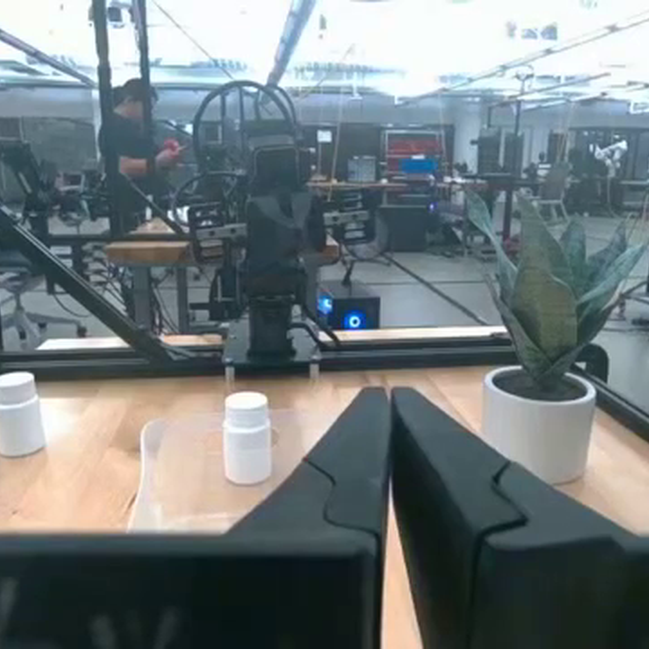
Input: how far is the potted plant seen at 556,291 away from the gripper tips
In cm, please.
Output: approx. 35.8 cm
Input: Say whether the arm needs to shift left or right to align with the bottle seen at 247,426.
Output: left
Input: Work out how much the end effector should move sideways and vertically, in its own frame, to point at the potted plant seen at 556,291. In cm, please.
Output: right by 15.1 cm / down by 7.2 cm
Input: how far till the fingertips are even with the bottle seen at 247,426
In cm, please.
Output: approx. 32.1 cm
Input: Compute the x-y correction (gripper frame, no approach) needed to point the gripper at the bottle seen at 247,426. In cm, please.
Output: left by 8.3 cm / down by 18.9 cm
